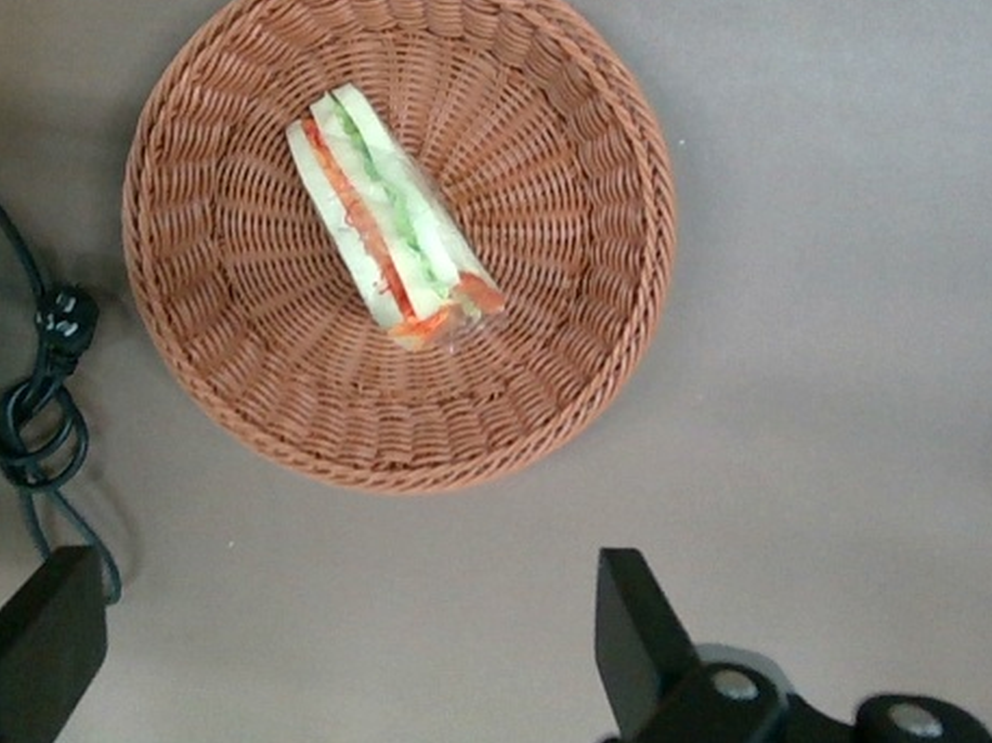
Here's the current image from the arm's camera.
Is the triangular white-bread sandwich at (388,217) within 0.021 metres of the gripper's line of approach?
Options: No | Yes
No
please estimate depth for the triangular white-bread sandwich at (388,217)
Options: 0.399 metres | 0.735 metres
0.399 metres
